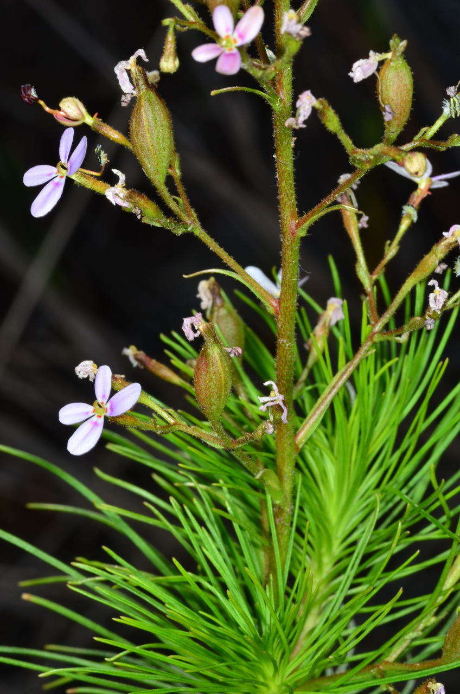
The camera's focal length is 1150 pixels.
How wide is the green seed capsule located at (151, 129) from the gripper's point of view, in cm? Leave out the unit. 0.5
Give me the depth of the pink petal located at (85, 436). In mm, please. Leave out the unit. 128
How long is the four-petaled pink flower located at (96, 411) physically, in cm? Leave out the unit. 1.0
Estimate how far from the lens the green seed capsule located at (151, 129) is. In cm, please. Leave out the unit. 12.5
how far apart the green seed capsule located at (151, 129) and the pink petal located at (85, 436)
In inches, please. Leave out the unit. 1.4
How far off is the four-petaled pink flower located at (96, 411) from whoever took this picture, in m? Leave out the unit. 0.129
